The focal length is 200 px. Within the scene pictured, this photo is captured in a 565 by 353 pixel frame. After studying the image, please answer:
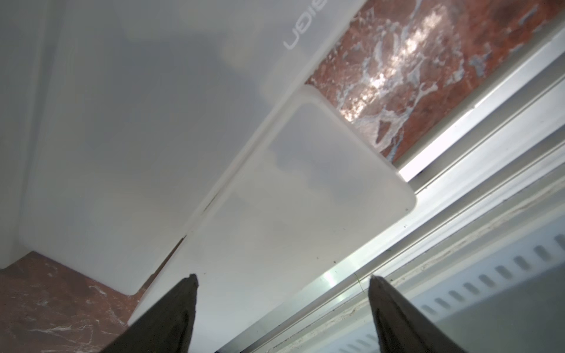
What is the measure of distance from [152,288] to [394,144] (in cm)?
15.7

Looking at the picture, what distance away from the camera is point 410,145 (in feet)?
0.327

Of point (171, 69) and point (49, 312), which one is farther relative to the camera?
point (49, 312)

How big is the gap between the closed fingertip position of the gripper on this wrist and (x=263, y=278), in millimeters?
17

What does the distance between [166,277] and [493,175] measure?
0.613 ft

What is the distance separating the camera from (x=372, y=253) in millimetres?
132

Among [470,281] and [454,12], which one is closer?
[454,12]

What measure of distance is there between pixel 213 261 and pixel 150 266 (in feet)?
0.123

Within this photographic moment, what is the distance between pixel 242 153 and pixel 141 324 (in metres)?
0.064

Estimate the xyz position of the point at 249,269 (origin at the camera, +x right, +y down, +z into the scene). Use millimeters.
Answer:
(-17, 47, 106)

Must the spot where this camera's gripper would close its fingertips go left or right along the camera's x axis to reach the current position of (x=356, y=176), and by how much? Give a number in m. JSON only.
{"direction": "right", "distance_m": 0.029}

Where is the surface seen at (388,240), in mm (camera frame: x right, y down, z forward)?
(69, 39, 126)

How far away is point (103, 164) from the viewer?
8.4cm

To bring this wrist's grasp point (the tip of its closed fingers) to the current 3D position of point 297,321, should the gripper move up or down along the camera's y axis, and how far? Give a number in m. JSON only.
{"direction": "down", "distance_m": 0.071}

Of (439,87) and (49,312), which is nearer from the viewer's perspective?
(439,87)

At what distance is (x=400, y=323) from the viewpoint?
0.070 meters

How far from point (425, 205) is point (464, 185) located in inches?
0.80

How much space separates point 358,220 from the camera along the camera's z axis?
3.43 inches

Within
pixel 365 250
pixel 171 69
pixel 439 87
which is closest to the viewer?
pixel 171 69

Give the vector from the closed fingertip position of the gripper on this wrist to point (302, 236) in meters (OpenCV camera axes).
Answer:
(0.010, -0.023, -0.002)

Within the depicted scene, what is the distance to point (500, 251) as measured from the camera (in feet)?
0.402

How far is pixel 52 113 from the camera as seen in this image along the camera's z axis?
76mm

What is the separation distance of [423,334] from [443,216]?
81mm

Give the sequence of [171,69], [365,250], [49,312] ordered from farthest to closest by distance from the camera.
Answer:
1. [49,312]
2. [365,250]
3. [171,69]

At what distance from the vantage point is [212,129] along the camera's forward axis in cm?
7.4

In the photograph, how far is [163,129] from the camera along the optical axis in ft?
0.248

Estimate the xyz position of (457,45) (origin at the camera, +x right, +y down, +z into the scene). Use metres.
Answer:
(0.071, -0.049, 0.080)
